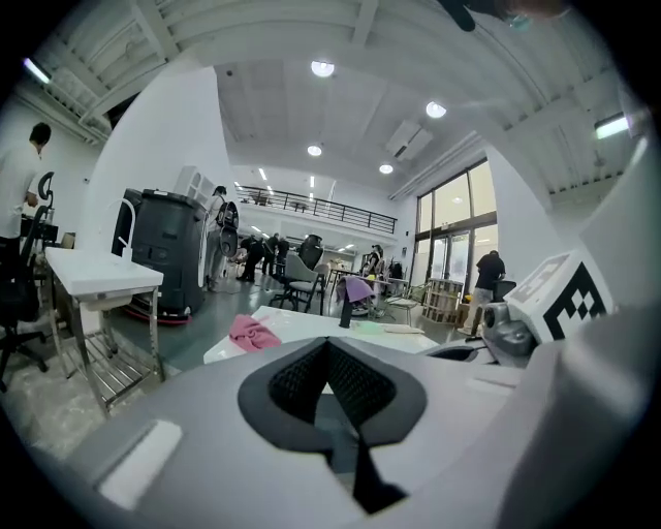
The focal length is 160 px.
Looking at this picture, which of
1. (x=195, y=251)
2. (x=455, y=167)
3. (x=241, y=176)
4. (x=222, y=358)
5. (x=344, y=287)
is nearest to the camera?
(x=222, y=358)

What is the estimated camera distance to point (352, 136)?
486.0 centimetres

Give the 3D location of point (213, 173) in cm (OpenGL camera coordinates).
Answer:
(-223.1, 176.9, -248.2)

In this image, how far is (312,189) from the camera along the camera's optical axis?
7611 mm

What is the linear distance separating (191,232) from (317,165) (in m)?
6.449

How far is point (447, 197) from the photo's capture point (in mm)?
4299

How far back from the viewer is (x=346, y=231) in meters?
6.482

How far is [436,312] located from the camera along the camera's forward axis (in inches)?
107.67

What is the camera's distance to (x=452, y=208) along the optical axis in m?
4.072

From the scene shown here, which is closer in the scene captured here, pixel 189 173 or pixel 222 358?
pixel 222 358

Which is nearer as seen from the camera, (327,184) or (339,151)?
(339,151)

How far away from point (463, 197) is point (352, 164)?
451.3 centimetres

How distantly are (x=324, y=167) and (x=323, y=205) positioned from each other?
1637 millimetres

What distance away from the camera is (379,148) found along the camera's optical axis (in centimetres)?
508.3

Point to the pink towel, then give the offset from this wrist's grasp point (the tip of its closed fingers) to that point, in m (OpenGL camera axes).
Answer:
(252,332), offset (-0.173, -0.109, -0.210)

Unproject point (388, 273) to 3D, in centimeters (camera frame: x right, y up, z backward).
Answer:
(256.9, -48.3, -598.5)

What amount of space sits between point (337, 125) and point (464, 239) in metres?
5.573

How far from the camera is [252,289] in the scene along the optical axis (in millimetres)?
2884
